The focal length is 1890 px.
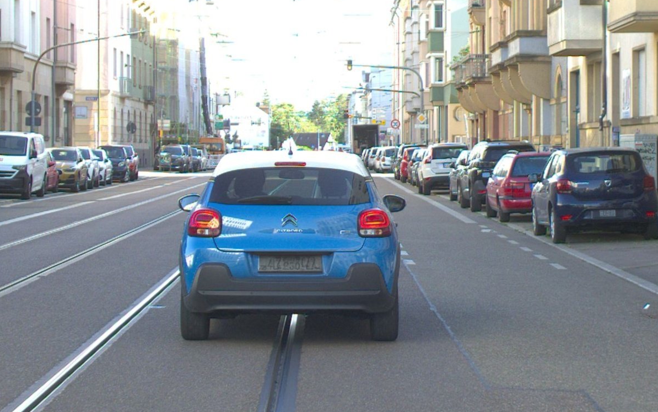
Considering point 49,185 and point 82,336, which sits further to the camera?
point 49,185

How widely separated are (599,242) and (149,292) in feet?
41.5

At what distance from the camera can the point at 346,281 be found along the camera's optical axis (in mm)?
13660

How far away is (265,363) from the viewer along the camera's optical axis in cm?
1391

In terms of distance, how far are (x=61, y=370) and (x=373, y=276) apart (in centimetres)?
232

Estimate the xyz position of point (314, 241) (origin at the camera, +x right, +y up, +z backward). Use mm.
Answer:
(-107, -253, -13728)

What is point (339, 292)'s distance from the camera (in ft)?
44.9

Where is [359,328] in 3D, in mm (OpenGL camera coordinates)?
(232, -931, -14482)

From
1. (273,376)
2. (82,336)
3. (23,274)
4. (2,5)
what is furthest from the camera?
(2,5)

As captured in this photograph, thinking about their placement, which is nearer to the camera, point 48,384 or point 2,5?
point 48,384

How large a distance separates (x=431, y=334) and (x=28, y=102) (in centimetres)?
6156

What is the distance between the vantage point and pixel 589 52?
5000 centimetres

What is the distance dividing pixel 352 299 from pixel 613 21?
37393 mm

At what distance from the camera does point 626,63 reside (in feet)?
161

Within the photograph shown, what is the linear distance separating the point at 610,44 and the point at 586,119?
7582 millimetres

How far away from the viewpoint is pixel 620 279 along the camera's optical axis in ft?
77.7

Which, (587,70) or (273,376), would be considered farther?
(587,70)

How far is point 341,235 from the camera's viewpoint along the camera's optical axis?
13.7m

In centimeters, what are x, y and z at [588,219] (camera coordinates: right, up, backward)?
(406, -21, -2954)

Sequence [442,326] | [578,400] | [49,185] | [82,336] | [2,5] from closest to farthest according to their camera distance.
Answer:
1. [578,400]
2. [82,336]
3. [442,326]
4. [49,185]
5. [2,5]

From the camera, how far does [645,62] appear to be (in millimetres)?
45987

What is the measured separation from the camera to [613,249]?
29417 millimetres

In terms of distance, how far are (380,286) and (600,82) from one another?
41331 millimetres
